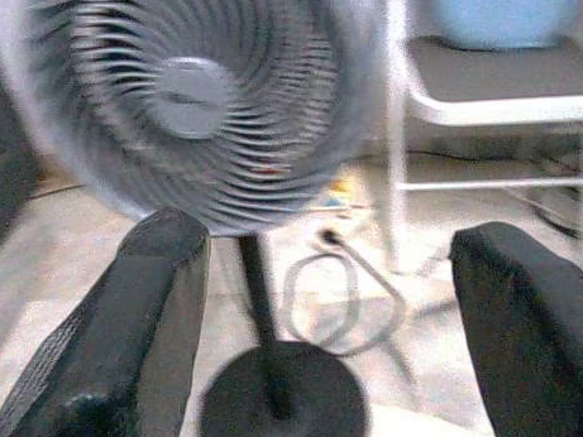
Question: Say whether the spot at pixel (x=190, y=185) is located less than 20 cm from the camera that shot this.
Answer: no

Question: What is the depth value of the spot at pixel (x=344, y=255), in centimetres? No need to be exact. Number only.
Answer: 117

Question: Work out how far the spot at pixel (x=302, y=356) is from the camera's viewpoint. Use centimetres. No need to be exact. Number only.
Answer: 96

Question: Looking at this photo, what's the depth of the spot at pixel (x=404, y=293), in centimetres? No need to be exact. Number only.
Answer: 108

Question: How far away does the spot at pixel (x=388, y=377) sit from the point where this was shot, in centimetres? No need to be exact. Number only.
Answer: 94

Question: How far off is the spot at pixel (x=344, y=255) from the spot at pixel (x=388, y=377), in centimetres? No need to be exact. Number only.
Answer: 31

